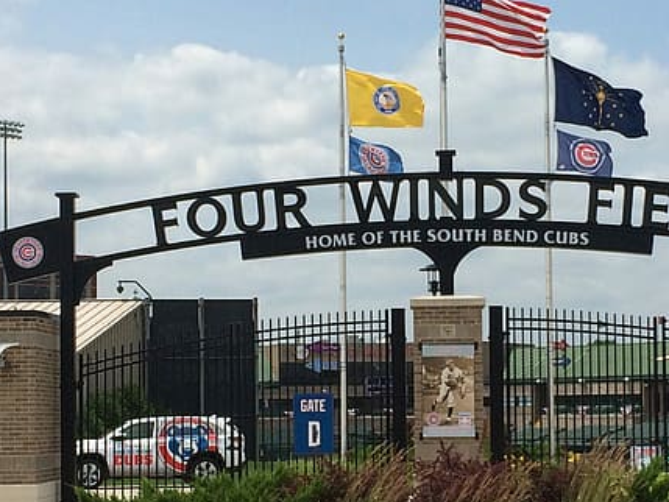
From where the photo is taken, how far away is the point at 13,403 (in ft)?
68.7

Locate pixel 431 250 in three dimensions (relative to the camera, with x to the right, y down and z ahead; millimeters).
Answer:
(1467, -12, 20701)

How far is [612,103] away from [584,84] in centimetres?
59

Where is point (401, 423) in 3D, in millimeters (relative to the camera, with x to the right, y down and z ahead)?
(1000, 2575, 20289)

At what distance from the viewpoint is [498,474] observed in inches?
471

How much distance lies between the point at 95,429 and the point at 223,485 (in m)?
25.5

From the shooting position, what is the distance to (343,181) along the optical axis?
68.8 ft

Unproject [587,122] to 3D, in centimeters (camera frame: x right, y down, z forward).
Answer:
(414, -211, 2232)

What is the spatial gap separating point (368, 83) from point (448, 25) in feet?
5.24

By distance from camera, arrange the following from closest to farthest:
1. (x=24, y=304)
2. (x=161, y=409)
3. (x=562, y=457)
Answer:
(x=562, y=457)
(x=161, y=409)
(x=24, y=304)

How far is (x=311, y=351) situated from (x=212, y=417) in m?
4.35

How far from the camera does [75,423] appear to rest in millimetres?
22309

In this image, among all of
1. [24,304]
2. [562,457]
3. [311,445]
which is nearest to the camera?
[562,457]

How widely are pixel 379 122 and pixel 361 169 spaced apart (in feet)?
3.15

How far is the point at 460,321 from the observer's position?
1952cm

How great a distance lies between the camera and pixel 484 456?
19.2 m

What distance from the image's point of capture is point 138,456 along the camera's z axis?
3010 cm

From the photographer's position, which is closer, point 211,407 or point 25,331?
point 25,331

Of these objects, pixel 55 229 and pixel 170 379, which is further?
pixel 170 379

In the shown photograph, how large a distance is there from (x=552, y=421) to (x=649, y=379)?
2.11 m

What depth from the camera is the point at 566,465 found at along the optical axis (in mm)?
12328

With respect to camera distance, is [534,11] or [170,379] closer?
[534,11]

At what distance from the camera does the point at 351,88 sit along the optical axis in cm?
2263
